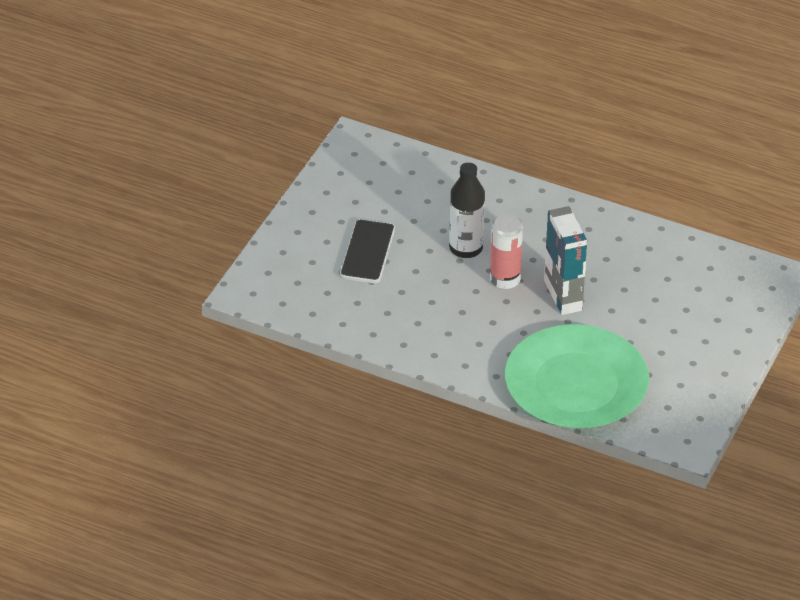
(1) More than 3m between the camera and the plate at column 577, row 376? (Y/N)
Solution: Y
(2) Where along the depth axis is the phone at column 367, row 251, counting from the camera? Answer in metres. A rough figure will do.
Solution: Roughly 5.4m.
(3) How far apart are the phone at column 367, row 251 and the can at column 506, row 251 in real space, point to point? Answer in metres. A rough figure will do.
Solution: Somewhere around 0.3m.
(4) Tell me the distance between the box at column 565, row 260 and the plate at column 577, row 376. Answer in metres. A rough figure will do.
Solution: My estimate is 0.2m.
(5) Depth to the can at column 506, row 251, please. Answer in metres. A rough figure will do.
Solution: It's 5.3m away.
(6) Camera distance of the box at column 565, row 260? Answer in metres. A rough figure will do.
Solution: I'd say 5.2m.
